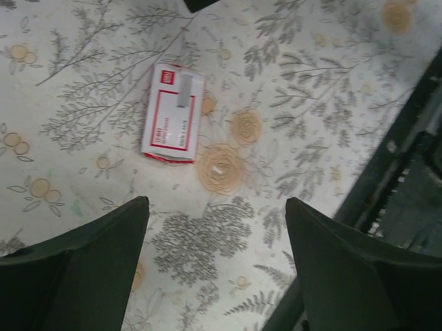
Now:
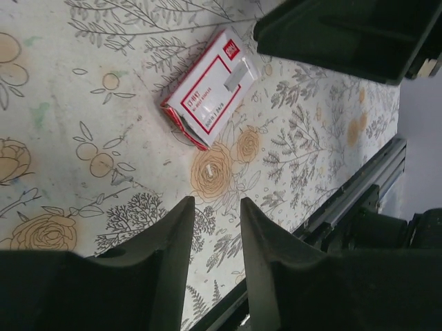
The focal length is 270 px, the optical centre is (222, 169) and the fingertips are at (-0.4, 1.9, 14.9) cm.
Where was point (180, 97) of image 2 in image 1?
[148, 141]
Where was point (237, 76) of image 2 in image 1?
[185, 91]
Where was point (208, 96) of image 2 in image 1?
[169, 124]
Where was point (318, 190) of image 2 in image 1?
[376, 109]
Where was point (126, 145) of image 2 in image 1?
[137, 193]
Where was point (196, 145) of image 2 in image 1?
[185, 163]
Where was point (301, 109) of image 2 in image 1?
[291, 55]
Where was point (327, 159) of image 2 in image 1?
[368, 72]
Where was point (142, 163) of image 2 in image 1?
[156, 197]
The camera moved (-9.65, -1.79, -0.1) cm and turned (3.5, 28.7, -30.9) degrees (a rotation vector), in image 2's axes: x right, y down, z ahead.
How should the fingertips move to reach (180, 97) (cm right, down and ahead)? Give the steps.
Same point in image 1: (148, 141)
Lens distortion: small
Without the rotation = (148, 141) rotated by (-3.5, -28.7, 30.9) degrees = (4, 64)
Shift in x = 4 − 180 = -176 px
Pixels from centre = 4 − 222 = -218 px
Depth = (focal length × move right − pixels from centre × move ahead) / shift = (270 × (-9.65) − (-218) × (-0.1)) / (-176) = (-2605.5 − 21.8) / (-176) = -2627.3 / (-176) = 14.9 cm
Right of the camera = (x − centre x) × depth / focal length = (180 − 222) × 14.9 / 270 = -2.3 cm
Down from the camera = (y − centre y) × depth / focal length = (97 − 169) × 14.9 / 270 = -4.0 cm
From the fingertips = (right, down, depth) − fingertips = (-2.3, -4.0, 14.9) − (-0.4, 1.9, 14.9) = (-1.9, -5.9, 0.0) cm
Is that point where the fingertips would close? no
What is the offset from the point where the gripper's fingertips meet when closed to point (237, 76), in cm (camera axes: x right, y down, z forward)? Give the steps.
Same point in image 1: (185, 91)
Lens distortion: small
Without the rotation = (185, 91) rotated by (-3.5, -28.7, 30.9) degrees = (87, 48)
Shift in x = 87 − 237 = -150 px
Pixels from centre = 87 − 222 = -135 px
Depth = (focal length × move right − pixels from centre × move ahead) / shift = (270 × (-9.65) − (-135) × (-0.1)) / (-150) = (-2605.5 − 13.5) / (-150) = -2619 / (-150) = 17.5 cm
Right of the camera = (x − centre x) × depth / focal length = (237 − 222) × 17.5 / 270 = 1.0 cm
Down from the camera = (y − centre y) × depth / focal length = (76 − 169) × 17.5 / 270 = -6.0 cm
From the fingertips = (right, down, depth) − fingertips = (1.0, -6.0, 17.5) − (-0.4, 1.9, 14.9) = (1.4, -7.9, 2.6) cm
Is that point where the fingertips would close? no
